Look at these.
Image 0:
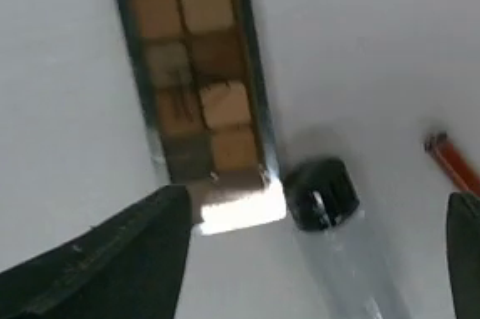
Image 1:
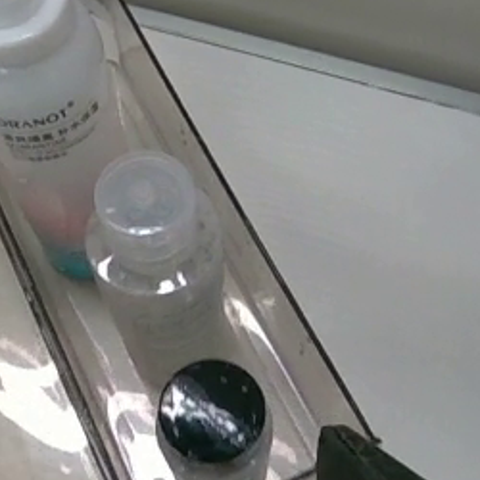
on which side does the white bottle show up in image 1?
left

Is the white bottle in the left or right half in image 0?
right

